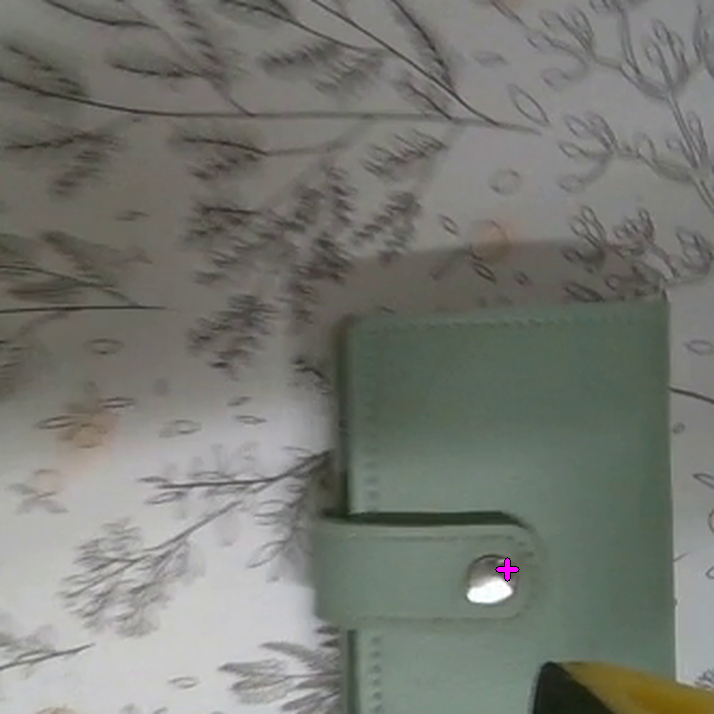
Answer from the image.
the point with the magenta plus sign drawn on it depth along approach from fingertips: 6 centimetres
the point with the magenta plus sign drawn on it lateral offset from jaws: right 5 centimetres
